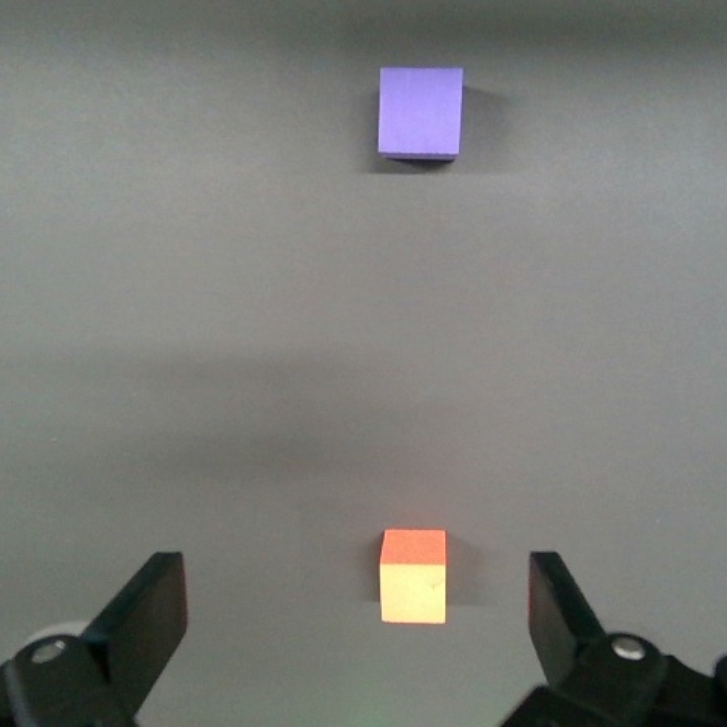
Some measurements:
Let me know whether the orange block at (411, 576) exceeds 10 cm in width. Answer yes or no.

no

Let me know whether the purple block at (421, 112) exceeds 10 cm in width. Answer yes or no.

no

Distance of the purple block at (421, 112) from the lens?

roughly 43.4 cm

